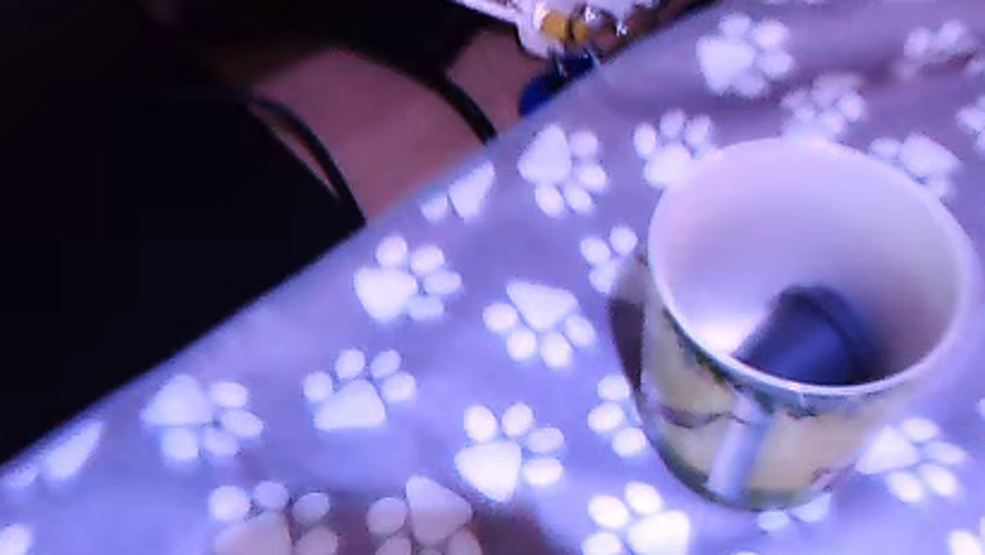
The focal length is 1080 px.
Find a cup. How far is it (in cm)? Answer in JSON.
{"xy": [780, 238], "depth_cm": 32.0}
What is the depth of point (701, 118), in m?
0.395
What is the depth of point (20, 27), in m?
0.397
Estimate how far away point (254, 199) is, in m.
0.365
